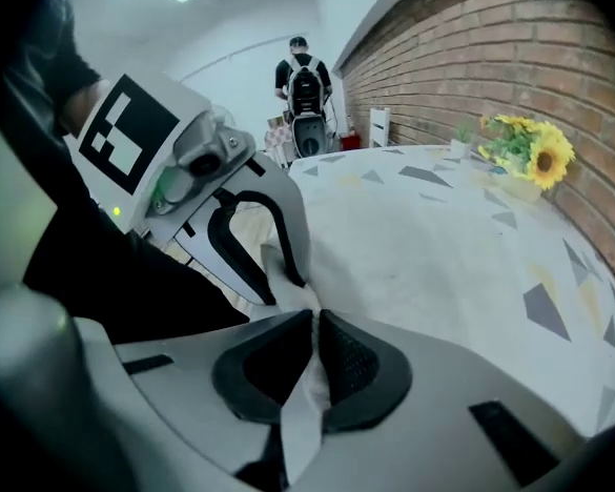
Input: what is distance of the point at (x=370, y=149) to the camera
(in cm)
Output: 43.4
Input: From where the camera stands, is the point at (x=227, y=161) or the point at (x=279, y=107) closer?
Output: point at (x=227, y=161)
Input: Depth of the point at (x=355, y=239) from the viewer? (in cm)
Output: 18.9
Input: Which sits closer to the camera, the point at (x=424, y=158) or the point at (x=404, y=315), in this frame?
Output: point at (x=404, y=315)
